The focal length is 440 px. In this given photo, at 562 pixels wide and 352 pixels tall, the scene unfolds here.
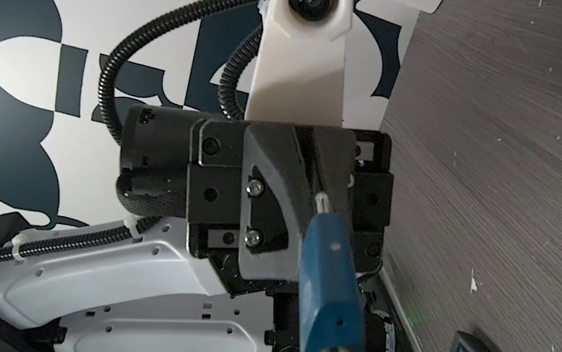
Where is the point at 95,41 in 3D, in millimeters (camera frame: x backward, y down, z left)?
(-638, -176, 251)

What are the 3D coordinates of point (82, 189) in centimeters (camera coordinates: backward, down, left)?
(-73.0, 1.8, 30.2)

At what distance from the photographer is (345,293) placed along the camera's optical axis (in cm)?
9.2

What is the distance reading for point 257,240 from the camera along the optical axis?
0.191 meters

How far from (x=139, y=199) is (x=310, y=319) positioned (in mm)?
223

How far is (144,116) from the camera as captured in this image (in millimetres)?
276

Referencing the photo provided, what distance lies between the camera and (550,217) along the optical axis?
0.307 meters

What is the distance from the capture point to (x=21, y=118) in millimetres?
673

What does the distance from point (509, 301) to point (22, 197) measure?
696mm

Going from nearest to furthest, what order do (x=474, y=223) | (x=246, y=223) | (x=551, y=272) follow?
(x=246, y=223) < (x=551, y=272) < (x=474, y=223)

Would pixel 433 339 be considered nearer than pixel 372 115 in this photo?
Yes

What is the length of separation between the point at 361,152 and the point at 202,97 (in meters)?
0.500

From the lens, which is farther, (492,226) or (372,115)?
(372,115)

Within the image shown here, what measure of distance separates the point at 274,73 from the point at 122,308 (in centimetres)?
32.1

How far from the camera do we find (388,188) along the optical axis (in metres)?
0.218

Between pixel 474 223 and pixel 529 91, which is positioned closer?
pixel 529 91

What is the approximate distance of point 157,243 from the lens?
0.351m

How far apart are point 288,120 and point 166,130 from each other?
0.315ft

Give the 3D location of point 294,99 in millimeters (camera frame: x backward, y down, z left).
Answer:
(-207, -34, -7)

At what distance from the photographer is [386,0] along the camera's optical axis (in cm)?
64.8

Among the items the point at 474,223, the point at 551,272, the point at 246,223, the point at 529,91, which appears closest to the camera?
the point at 246,223

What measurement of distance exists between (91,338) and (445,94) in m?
0.430

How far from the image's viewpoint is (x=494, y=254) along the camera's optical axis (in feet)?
1.182
